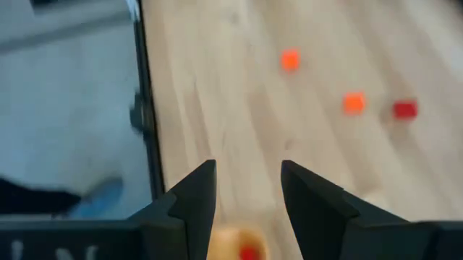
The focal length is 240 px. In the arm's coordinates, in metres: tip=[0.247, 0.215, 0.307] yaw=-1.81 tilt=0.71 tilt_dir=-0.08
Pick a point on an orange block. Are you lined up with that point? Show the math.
Orange block: at (354, 98)
Where the gripper would land if it went straight down: (261, 200)
Error right in the picture ≈ 0.190 m
Error up in the picture ≈ 0.193 m
Picture right, in the arm's axes = (cos(yaw), sin(yaw)) = (cos(-1.81), sin(-1.81)) = (-0.237, -0.972)
Picture up, in the arm's axes = (-sin(yaw), cos(yaw)) = (0.972, -0.237)
Move = error right × picture right + error up × picture up = 0.190 × (-0.237, -0.972) + 0.193 × (0.972, -0.237) = (0.143, -0.230) m
New position = tip + move = (0.247, 0.215) + (0.143, -0.230) = (0.390, -0.015) m
Length of the move = √(0.143² + (-0.230)²) = 0.271 m
Lined up (within 0.02 m)? 0.271 ≥ 0.02, so no
